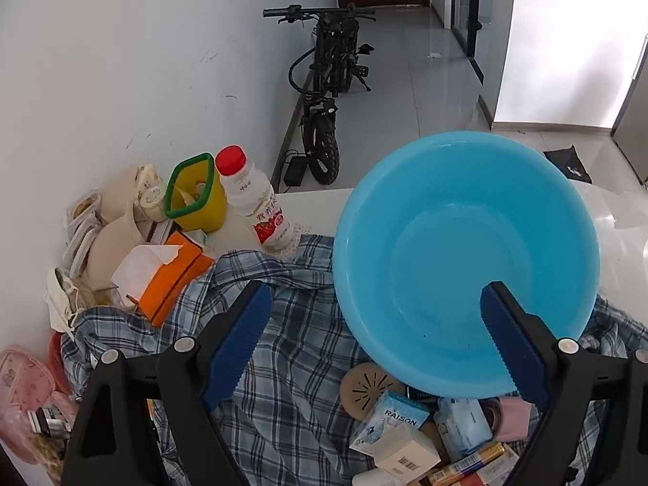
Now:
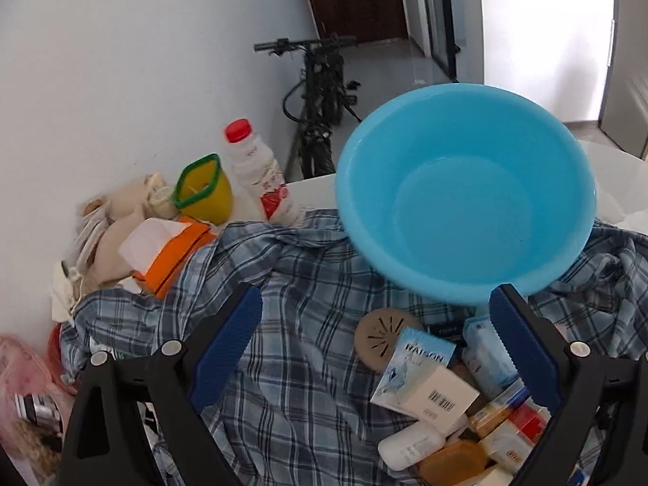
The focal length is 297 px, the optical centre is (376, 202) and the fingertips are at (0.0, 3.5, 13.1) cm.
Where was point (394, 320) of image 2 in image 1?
[378, 376]
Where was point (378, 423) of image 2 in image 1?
[354, 457]
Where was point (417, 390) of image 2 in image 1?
[389, 456]
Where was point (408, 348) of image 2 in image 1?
[387, 413]
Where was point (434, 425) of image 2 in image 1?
[400, 478]
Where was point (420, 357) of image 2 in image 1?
[396, 421]
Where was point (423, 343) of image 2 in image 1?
[401, 410]
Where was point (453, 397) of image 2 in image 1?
[418, 461]
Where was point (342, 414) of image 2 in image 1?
[324, 452]
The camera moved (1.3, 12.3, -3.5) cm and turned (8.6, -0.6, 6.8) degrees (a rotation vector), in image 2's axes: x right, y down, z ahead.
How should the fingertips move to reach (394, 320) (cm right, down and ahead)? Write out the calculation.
Same point in image 1: (378, 376)
Lens distortion: too large to triangulate
Depth by eye: about 32.2 cm
Right of the camera: about 2.1 cm
Down from the camera: about 13.5 cm
Offset = (right, down, depth) - fingertips = (2.1, 13.5, 32.2) - (0.0, 3.5, 13.1) = (2.1, 10.0, 19.1) cm
Is that point where the fingertips would close? no
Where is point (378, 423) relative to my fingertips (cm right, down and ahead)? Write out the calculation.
Same point in image 1: (354, 457)
Lens distortion: too large to triangulate
Depth by eye: about 25.5 cm
Right of the camera: about 0.2 cm
Down from the camera: about 23.7 cm
Offset = (right, down, depth) - fingertips = (0.2, 23.7, 25.5) - (0.0, 3.5, 13.1) = (0.2, 20.2, 12.4) cm
Is that point where the fingertips would close? no
